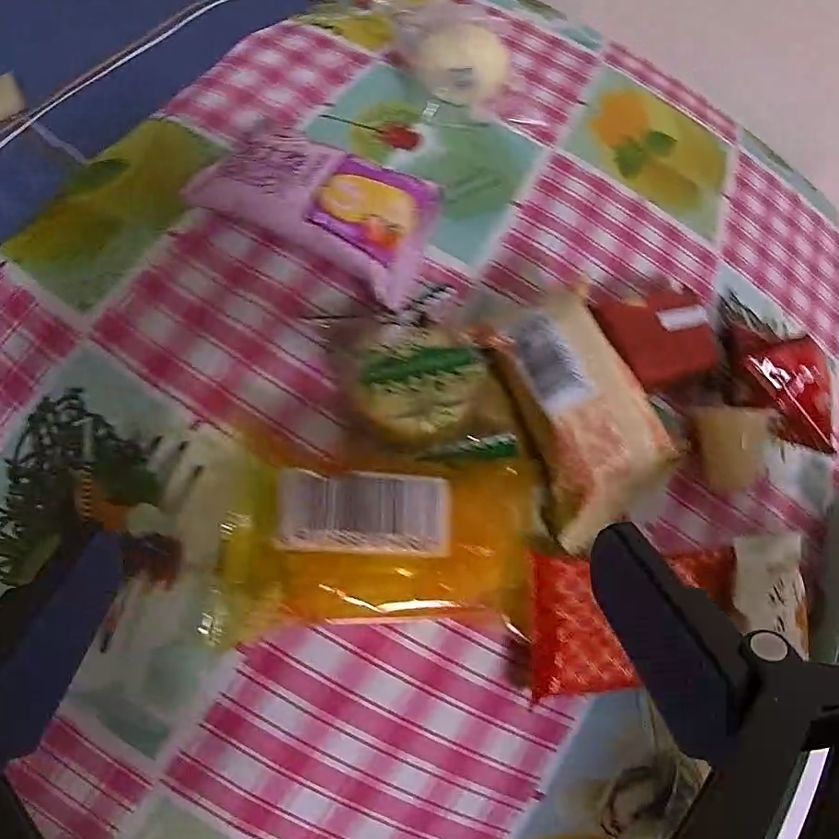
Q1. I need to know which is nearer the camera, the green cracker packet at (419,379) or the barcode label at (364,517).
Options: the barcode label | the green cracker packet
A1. the barcode label

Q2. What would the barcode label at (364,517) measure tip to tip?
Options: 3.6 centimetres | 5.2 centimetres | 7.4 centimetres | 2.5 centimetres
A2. 5.2 centimetres

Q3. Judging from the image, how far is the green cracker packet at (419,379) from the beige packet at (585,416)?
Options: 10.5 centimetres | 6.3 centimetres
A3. 6.3 centimetres

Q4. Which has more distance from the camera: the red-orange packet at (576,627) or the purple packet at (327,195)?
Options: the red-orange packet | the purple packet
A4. the purple packet

